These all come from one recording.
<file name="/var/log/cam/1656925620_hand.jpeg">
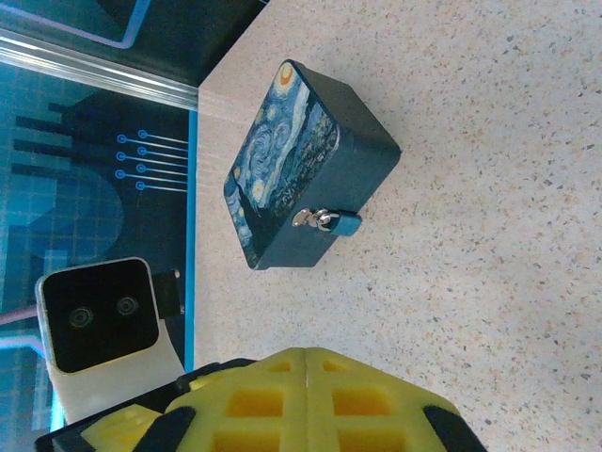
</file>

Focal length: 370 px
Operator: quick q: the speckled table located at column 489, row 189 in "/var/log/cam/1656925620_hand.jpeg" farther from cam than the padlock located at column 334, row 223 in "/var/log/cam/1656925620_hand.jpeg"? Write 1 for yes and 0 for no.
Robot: 0
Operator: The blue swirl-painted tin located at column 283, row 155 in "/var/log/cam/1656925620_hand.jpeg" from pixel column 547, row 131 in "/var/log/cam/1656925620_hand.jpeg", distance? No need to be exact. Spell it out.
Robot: Twenty centimetres.
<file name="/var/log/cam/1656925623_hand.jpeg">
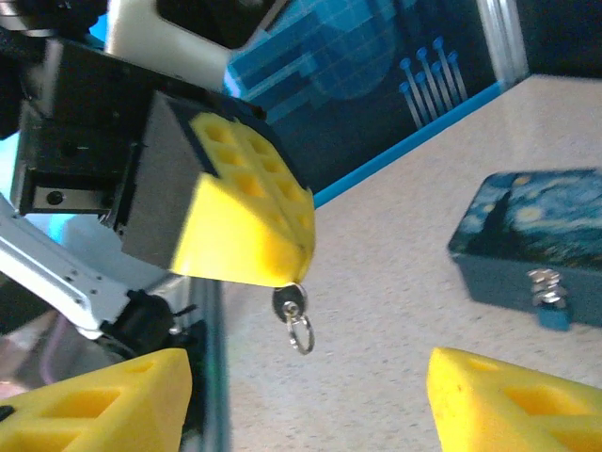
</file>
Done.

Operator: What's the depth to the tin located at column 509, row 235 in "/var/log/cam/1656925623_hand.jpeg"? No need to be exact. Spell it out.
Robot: Thirty-three centimetres.
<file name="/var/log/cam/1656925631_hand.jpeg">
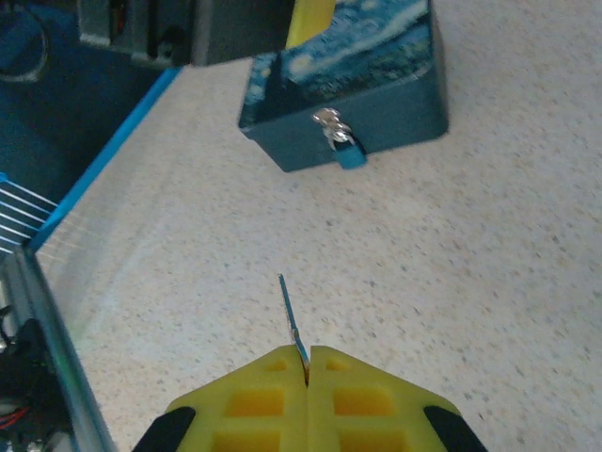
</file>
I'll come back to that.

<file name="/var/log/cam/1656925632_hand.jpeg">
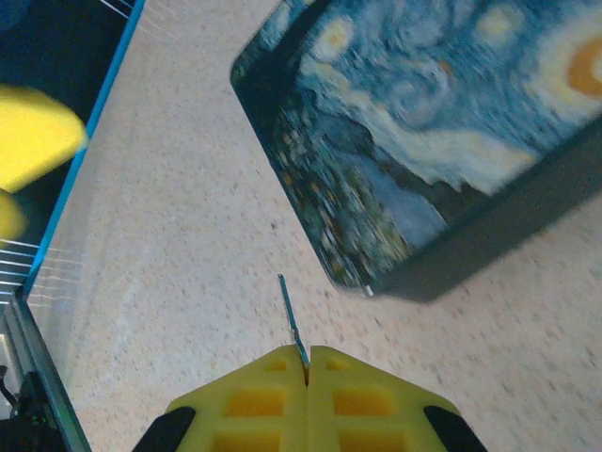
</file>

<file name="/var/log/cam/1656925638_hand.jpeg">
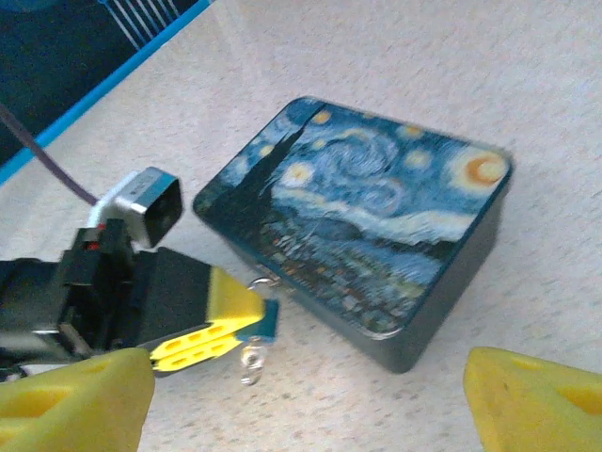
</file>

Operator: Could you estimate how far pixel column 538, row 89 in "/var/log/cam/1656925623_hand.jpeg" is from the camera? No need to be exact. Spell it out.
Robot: Sixty-five centimetres.
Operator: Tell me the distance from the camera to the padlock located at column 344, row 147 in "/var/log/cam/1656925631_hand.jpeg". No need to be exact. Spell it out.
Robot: Thirty-two centimetres.
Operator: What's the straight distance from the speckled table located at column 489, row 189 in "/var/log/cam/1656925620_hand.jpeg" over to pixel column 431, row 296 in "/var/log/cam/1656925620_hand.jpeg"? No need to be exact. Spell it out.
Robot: Nine centimetres.
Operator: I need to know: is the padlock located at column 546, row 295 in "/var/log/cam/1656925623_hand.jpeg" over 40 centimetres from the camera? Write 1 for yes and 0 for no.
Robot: 0
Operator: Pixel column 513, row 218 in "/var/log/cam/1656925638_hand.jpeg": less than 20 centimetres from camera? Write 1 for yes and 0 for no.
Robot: 0
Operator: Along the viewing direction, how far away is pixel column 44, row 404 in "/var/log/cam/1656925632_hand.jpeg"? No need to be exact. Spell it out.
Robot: Forty-four centimetres.
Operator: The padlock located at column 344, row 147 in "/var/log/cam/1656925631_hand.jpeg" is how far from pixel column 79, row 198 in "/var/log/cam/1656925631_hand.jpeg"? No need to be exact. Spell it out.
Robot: Fifty-two centimetres.
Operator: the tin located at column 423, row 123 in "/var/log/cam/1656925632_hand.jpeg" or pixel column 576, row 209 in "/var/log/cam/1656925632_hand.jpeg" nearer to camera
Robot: The tin located at column 423, row 123 in "/var/log/cam/1656925632_hand.jpeg".
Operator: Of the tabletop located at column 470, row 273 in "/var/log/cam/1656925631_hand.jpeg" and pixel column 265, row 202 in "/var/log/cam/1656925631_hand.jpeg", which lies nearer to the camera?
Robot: The tabletop located at column 470, row 273 in "/var/log/cam/1656925631_hand.jpeg".
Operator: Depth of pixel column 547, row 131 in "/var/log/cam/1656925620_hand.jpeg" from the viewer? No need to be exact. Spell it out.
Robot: Twenty-three centimetres.
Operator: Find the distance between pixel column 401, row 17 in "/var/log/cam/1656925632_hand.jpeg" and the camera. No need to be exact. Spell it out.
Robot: Fifteen centimetres.
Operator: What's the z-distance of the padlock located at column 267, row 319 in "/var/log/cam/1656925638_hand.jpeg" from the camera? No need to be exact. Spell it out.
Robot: Twenty-three centimetres.
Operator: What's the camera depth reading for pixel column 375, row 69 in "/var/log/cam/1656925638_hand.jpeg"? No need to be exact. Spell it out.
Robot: Forty-one centimetres.
